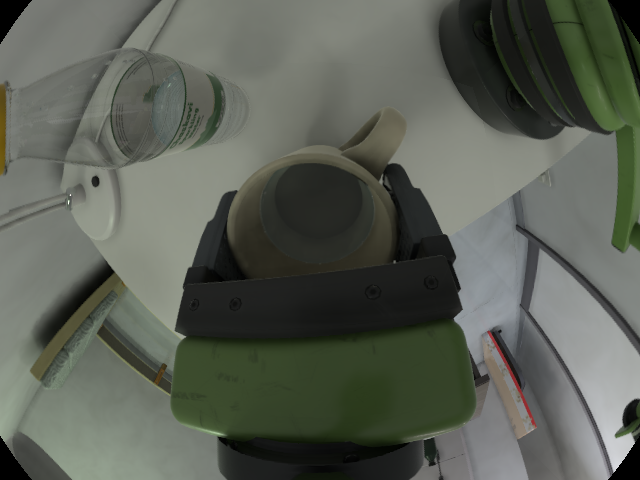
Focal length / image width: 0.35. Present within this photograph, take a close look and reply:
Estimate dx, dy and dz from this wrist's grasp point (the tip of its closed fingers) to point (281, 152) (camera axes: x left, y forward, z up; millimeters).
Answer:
(33, 73, 61)

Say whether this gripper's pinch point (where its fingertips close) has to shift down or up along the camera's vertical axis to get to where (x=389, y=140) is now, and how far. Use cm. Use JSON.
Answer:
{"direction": "up", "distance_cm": 2.0}

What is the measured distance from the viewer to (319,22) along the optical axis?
0.140 m

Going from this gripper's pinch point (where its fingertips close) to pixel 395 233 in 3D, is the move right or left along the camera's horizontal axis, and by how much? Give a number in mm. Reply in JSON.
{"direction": "right", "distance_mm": 37}

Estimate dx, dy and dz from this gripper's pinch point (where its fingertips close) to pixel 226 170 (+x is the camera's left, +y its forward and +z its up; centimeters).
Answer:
(9.2, 8.2, 4.9)

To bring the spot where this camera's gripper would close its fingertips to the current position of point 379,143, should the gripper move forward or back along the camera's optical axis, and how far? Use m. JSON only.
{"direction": "back", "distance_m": 0.042}

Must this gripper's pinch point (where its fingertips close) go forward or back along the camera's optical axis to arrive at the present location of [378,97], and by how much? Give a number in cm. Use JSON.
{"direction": "forward", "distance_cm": 4.5}

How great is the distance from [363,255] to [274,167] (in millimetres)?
75

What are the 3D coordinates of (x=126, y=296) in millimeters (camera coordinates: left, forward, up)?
(1769, 1487, -516)

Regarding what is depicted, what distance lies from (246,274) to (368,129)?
11.1 centimetres

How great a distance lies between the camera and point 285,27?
5.63 inches

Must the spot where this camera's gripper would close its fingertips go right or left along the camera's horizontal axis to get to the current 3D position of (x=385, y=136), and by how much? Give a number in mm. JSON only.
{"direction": "right", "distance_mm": 31}

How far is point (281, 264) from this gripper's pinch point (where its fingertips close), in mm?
44

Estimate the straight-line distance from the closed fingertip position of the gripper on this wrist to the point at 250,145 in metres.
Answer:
0.117

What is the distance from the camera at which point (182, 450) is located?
1.540 meters

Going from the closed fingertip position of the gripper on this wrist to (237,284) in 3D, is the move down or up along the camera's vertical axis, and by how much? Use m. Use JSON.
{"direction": "down", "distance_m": 0.038}

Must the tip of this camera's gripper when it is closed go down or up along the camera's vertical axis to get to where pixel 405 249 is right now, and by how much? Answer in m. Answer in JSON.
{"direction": "down", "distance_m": 0.027}

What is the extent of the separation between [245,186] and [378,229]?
7.4 centimetres

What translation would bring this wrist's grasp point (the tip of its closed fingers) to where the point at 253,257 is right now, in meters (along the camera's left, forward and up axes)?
(0.032, -0.011, -0.032)

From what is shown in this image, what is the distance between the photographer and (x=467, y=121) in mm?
175
